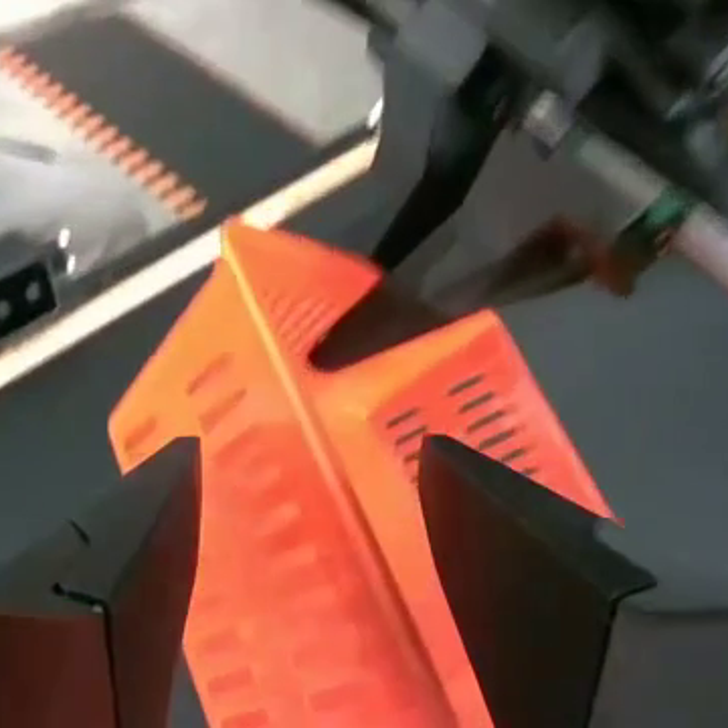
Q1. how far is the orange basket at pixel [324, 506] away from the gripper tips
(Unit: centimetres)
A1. 0.6 cm

